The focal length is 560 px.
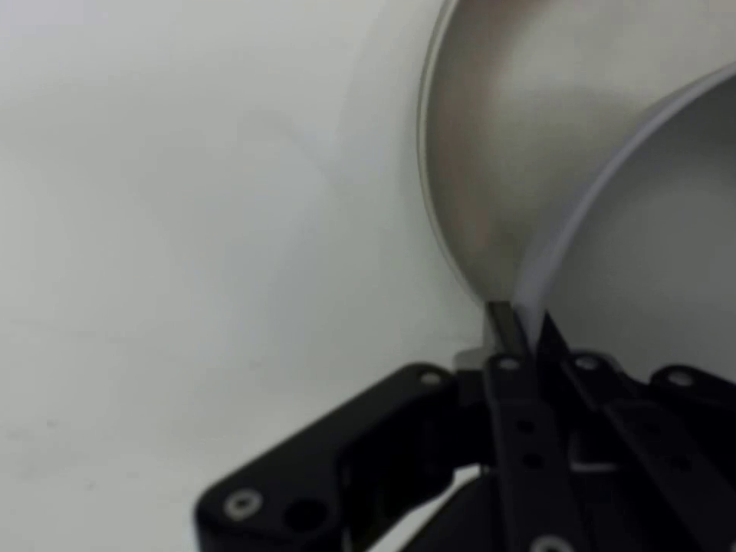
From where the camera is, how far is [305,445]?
0.100 metres

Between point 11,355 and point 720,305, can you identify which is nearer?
point 720,305

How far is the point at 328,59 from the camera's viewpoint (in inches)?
10.26

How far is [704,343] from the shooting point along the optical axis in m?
0.221

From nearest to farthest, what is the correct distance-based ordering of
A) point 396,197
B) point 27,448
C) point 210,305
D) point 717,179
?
point 717,179
point 396,197
point 210,305
point 27,448

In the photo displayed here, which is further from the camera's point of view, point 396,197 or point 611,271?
point 396,197

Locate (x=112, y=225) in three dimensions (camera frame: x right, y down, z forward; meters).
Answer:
(-0.126, -0.025, 0.293)

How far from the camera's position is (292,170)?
279 mm

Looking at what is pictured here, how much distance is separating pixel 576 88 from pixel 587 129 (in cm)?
1.9

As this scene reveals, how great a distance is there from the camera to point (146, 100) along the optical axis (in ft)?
0.886

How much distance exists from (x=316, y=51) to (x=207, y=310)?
14.4cm

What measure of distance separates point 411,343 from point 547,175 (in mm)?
117

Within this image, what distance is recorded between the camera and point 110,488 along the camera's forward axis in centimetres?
35.0

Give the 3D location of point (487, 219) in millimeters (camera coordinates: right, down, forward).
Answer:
(55, -26, 254)

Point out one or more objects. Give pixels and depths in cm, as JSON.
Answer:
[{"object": "bowl", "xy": [698, 261], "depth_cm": 21.4}]

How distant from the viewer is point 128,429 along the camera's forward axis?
1.102 ft

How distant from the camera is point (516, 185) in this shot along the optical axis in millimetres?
258

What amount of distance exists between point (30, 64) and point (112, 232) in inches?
3.20
